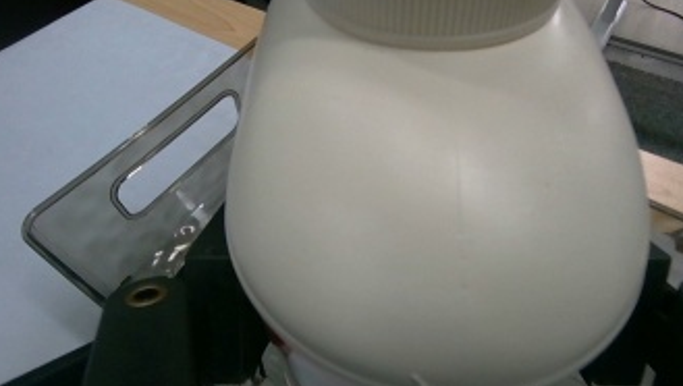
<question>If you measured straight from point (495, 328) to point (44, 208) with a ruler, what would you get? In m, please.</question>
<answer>0.195 m.</answer>
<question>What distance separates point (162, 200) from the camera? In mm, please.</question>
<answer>249 mm.</answer>
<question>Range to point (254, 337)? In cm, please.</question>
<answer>8.2 cm.</answer>
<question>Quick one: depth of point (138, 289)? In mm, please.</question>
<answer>72 mm.</answer>
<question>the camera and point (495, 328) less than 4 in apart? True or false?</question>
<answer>True.</answer>
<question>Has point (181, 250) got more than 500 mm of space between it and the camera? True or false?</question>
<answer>False.</answer>
